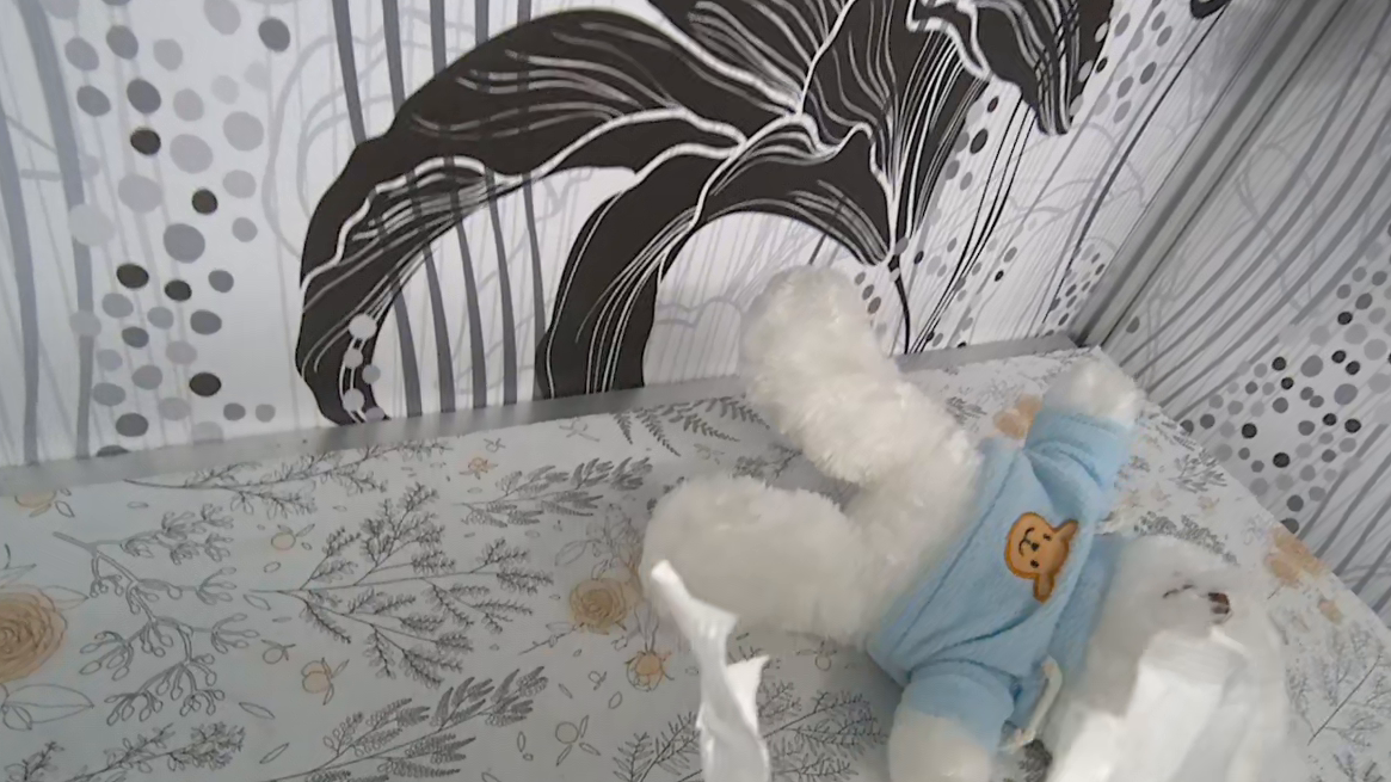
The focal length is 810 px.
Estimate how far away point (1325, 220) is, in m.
0.628
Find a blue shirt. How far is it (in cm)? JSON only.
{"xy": [1002, 608], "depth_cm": 36.0}
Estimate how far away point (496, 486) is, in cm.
40.9
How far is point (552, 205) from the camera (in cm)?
41.0
